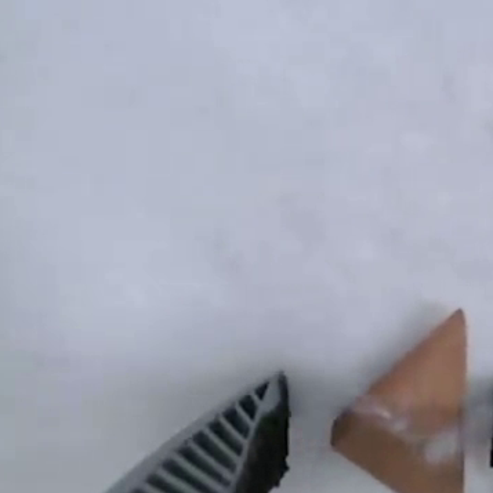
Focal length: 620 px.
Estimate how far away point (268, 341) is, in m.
0.113
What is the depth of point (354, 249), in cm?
10.5
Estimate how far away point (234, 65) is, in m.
0.092
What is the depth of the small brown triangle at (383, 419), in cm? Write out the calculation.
Real span ~ 2.5 cm
Opposite edges: (336, 418), (466, 423)
Span in pixels = sqrt((466 - 336)**2 + (423 - 418)**2) = 130 px
Depth = focal length * real span / span in pixels = 620 * 2.5 / 130 = 11.9 cm
